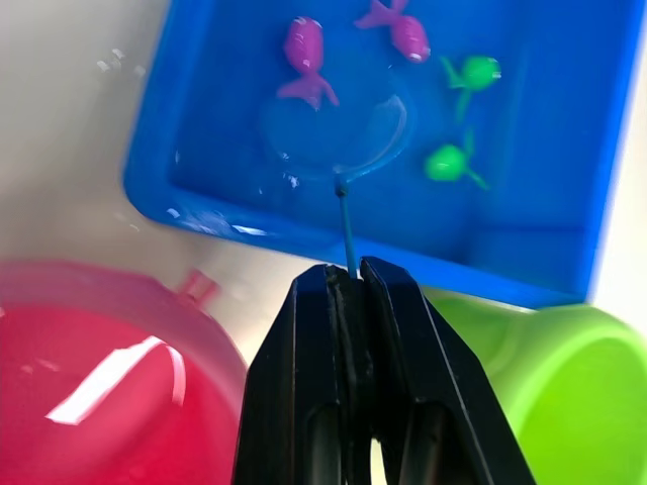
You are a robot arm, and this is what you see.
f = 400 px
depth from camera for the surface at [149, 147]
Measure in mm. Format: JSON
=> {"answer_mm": 109}
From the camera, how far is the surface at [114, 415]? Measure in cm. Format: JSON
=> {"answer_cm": 15.7}
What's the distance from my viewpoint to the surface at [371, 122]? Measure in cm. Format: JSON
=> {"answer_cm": 19.3}
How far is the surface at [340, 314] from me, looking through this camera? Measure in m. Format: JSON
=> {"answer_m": 0.071}
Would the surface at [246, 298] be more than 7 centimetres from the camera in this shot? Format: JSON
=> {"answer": true}
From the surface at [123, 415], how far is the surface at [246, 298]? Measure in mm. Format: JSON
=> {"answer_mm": 67}
